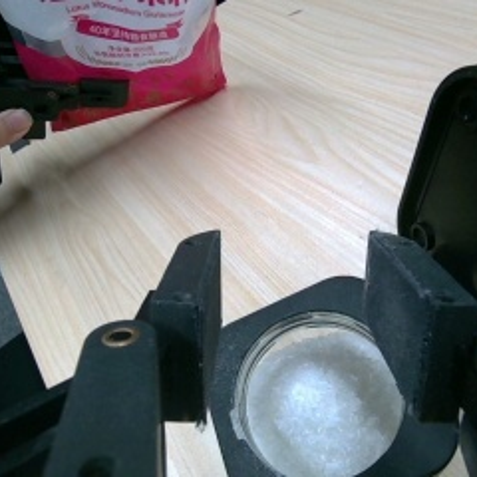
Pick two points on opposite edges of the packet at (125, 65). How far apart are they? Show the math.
True span ~ 16.0 cm
Endpoints: (22, 65), (221, 65)
Span in pixels = 221 - 22 = 199 px
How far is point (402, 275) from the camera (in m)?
0.082
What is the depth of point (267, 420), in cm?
15.1
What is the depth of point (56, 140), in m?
0.438
